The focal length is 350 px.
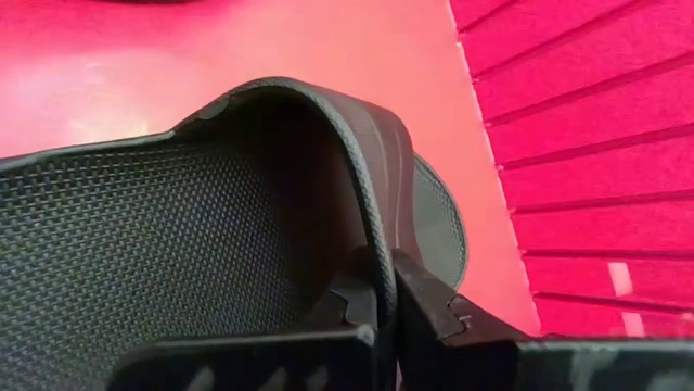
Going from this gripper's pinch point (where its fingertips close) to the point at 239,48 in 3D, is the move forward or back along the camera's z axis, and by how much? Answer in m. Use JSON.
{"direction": "forward", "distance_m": 0.035}

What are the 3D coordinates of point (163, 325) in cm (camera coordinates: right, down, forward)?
(-6.2, 4.2, 11.5)

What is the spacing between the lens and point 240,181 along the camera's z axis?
0.424 feet

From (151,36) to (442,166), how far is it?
0.158 metres

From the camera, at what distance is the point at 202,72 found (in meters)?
0.136

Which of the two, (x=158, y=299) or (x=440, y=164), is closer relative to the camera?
(x=158, y=299)

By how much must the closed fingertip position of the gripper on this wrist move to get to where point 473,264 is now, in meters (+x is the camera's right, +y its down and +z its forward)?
(0.067, 0.022, 0.109)

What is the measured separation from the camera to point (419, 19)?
0.680 feet

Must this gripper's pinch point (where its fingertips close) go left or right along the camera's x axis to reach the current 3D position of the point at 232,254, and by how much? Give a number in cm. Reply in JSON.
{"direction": "left", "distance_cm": 5.2}

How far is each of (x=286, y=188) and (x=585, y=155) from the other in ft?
0.562

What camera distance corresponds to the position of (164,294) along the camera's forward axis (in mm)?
116

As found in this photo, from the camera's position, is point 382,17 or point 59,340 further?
point 382,17

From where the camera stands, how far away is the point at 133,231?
11.4 centimetres

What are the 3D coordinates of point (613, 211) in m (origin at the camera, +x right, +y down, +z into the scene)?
(0.147, 0.007, 0.194)

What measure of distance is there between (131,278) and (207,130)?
0.054 m

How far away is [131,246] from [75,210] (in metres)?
0.019

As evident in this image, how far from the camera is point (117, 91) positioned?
4.70 inches

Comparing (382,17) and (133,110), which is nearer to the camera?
(133,110)

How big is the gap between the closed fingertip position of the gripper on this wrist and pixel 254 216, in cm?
5.2

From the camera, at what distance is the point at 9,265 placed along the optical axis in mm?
98

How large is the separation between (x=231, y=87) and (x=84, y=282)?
8.6 cm

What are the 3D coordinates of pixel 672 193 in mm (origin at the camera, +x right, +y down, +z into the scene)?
(160, -2, 171)

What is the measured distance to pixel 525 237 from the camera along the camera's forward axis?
0.786 ft

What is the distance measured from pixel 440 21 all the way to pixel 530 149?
0.099 metres

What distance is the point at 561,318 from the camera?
0.235 m
